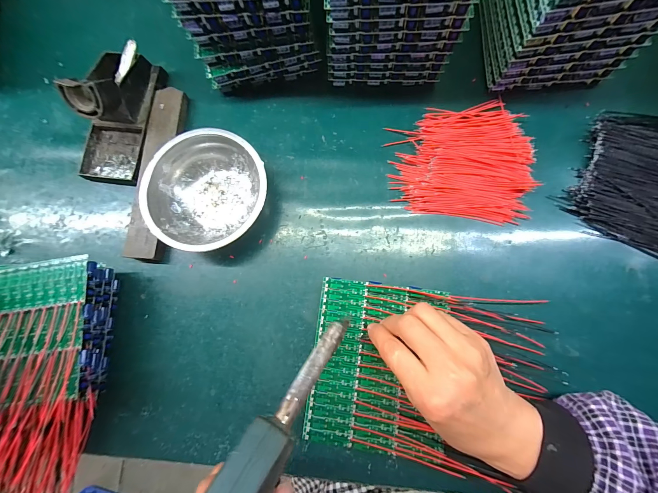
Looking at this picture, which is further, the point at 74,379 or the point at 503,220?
the point at 503,220

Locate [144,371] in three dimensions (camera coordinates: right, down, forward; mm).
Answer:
(-194, 132, 296)

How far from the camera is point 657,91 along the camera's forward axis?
30.1 cm

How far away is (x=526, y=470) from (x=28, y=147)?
60.1cm

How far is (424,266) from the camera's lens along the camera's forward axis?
294 millimetres

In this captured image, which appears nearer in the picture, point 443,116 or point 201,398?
point 201,398

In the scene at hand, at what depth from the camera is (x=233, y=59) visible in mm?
304

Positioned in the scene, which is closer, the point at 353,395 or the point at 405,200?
the point at 353,395

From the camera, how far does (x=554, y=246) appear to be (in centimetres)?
28.5

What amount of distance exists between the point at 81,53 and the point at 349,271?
1.426 feet

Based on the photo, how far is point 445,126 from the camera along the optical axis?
0.31 meters

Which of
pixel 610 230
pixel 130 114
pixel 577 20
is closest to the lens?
pixel 577 20

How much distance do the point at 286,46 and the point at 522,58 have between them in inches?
9.19

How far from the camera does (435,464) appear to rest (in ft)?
0.81

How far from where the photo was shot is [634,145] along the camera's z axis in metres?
0.28

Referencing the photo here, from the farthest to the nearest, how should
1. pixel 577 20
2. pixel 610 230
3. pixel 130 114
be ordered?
pixel 130 114
pixel 610 230
pixel 577 20

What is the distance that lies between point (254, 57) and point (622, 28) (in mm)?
341

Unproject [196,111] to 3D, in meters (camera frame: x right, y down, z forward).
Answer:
(-0.161, -0.165, 0.343)

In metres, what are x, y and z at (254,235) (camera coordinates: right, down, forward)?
(-0.083, -0.012, 0.312)

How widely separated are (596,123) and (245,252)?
0.40 meters

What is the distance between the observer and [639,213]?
0.28 m

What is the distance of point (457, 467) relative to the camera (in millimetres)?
242

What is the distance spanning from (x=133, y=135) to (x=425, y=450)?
457mm
